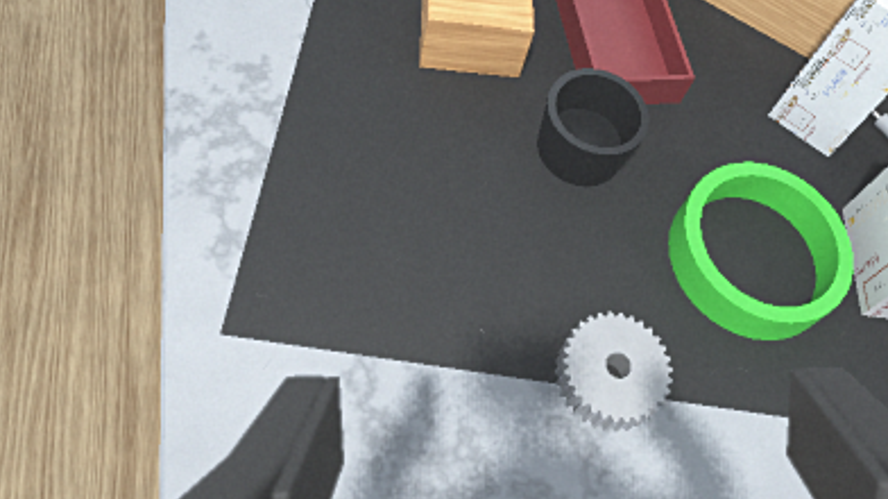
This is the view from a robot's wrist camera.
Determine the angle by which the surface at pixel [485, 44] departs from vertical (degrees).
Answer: 0
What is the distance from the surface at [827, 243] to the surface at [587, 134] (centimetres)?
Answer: 14
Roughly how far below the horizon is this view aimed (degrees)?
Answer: 63
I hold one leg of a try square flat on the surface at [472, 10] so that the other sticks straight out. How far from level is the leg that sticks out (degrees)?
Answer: 88
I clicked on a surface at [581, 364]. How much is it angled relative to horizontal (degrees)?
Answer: 1
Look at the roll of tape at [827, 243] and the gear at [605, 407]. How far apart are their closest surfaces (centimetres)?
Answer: 4
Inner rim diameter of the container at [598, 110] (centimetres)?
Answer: 5
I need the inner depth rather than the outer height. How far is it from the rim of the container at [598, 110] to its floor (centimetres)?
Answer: 3
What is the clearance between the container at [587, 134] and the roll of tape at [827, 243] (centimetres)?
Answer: 4
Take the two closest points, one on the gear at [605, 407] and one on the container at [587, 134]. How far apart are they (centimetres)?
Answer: 8
